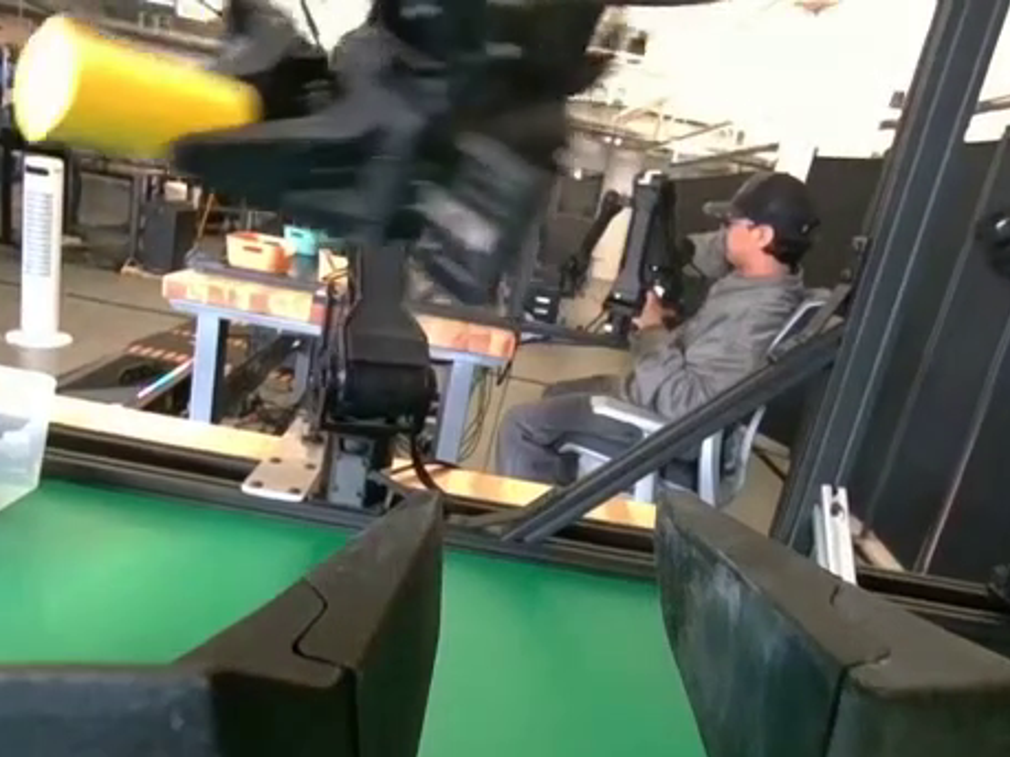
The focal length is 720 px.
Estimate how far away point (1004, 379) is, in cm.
242.2
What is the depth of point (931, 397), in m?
2.785
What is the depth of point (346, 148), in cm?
25.5
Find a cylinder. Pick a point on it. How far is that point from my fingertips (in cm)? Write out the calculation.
Where the fingertips would meet: at (557, 527), depth ≈ 11.0 cm
Cylinder: at (113, 97), depth ≈ 21.3 cm
Ahead = object depth − fingertip depth = 21.3 − 11.0 = 10.3 cm
Right of the fingertips ≈ -12.4 cm
Down from the fingertips ≈ -11.1 cm
Distance = √(ahead² + right² + down²) = √(10.3² + (-12.4)² + (-11.1)²) = 19.6 cm
